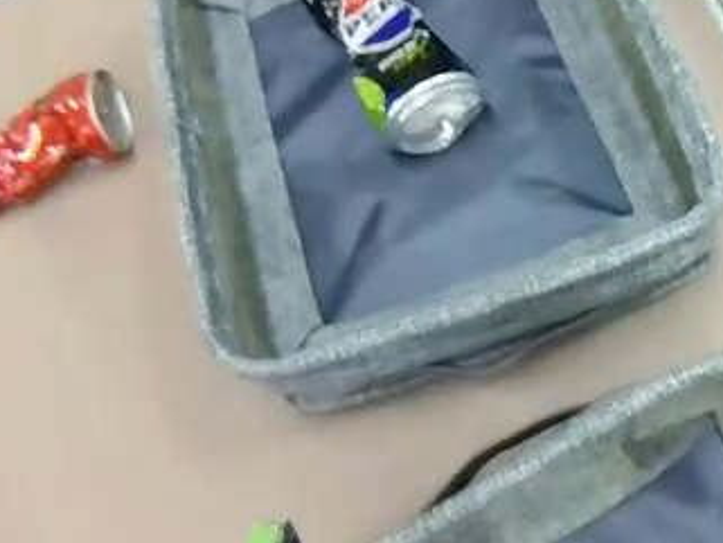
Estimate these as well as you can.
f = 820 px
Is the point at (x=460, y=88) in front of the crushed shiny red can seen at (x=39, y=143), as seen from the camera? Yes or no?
yes
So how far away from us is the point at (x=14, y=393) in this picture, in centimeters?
Maybe 45.9 cm.
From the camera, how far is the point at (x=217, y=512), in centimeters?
Approximately 40.2 cm.
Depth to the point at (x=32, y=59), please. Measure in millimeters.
Looks like 538 mm.
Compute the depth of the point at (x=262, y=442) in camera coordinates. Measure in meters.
0.406 m or so.
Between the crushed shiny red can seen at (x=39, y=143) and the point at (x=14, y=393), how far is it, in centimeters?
Around 14.7 cm.
